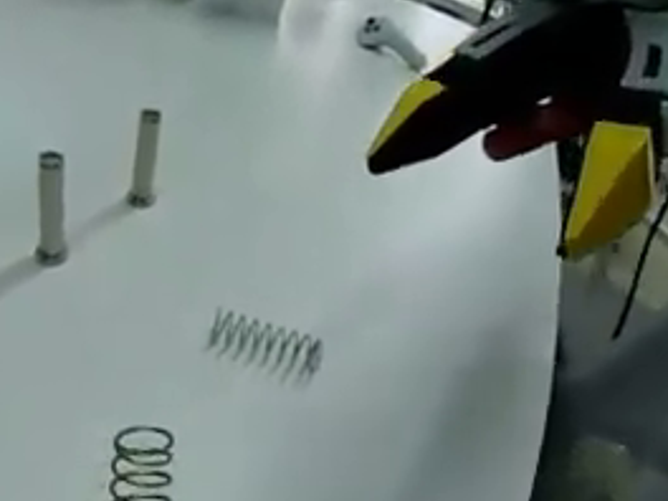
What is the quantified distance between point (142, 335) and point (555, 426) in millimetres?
236

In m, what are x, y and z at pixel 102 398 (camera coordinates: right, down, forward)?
(-0.089, 0.059, 0.190)

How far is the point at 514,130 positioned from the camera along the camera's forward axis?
0.237m

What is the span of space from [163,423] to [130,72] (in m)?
0.389

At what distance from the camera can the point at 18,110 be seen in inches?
13.95

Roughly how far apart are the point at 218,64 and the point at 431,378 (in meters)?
0.422

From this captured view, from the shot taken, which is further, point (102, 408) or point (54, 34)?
point (54, 34)

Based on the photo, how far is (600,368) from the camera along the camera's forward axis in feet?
0.958

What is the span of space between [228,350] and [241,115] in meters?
0.272

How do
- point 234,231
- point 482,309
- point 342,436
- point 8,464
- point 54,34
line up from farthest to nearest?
1. point 54,34
2. point 482,309
3. point 234,231
4. point 342,436
5. point 8,464

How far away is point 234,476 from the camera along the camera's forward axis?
0.186 meters

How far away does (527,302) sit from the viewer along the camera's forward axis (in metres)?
0.364

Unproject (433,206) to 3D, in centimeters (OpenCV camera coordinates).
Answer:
(8.2, -3.6, 42.6)

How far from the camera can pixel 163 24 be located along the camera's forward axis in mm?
650

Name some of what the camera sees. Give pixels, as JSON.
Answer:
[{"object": "held spring", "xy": [142, 492]}]

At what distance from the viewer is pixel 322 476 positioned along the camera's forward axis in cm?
20.0

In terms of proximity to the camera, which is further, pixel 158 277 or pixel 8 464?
pixel 158 277

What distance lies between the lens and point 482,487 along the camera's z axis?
0.739 ft
